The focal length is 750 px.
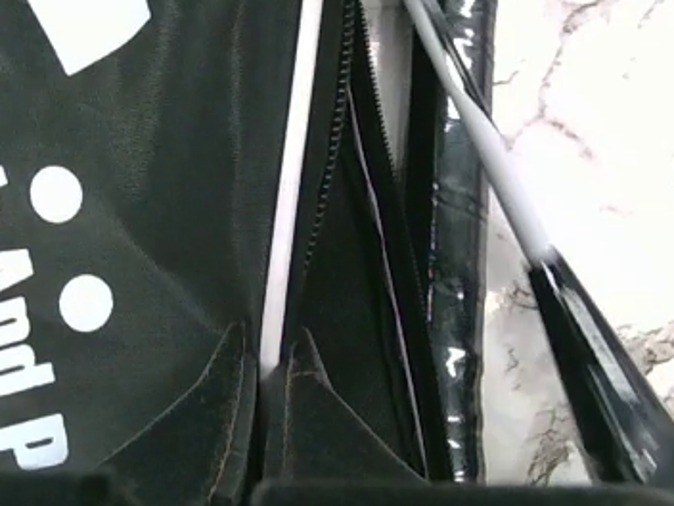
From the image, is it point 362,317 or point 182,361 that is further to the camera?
point 362,317

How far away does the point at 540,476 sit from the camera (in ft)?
0.789

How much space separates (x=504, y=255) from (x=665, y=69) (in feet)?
0.282

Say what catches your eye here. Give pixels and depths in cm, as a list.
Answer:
- white shaft (464,98): 20.5 cm

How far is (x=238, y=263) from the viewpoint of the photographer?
0.508 feet

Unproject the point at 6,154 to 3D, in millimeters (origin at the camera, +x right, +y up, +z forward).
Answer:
(-76, 23, 168)

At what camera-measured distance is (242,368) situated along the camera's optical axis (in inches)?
4.72

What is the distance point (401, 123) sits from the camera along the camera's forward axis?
0.229 meters

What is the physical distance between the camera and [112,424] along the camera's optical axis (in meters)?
0.163

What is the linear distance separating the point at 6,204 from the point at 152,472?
0.111 meters

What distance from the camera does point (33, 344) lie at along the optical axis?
16.7 centimetres

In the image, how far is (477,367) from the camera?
21.2 cm

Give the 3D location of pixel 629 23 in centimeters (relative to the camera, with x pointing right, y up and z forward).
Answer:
(9.6, 7.6, 25.1)

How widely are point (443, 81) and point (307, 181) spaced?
0.091 meters

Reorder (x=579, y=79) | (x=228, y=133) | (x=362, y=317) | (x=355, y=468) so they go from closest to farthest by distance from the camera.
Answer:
(x=355, y=468) < (x=228, y=133) < (x=362, y=317) < (x=579, y=79)

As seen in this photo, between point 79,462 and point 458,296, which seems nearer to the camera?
point 79,462

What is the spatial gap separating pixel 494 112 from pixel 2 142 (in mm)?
145

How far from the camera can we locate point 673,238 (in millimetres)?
254
